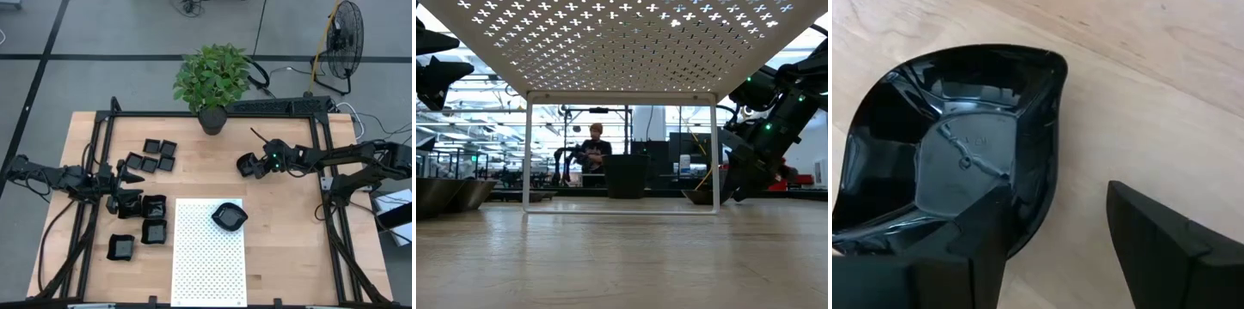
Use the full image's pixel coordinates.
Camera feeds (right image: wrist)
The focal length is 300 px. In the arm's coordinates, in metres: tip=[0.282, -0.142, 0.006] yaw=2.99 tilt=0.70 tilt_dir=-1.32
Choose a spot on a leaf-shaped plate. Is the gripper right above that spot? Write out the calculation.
Leaf-shaped plate: at (951, 150)
Where the gripper would land: (1056, 194)
Gap right in the picture ~ -0.038 m
Gap up in the picture ~ 0.017 m
Picture right, in the arm's axes = (cos(yaw), sin(yaw)) = (cos(2.99), sin(2.99)) = (-0.989, 0.151)
Picture up, in the arm's axes = (-sin(yaw), cos(yaw)) = (-0.151, -0.989)
Move = gap right * picture right + gap up * picture up = -0.038 * (-0.989, 0.151) + 0.017 * (-0.151, -0.989) = (0.035, -0.023) m
New position = tip + move = (0.282, -0.142) + (0.035, -0.023) = (0.317, -0.165) m
Length of the move = sqrt(0.035**2 + (-0.023)**2) = 0.042 m
Lined up (within 0.02 m)? 0.042 >= 0.02, so no
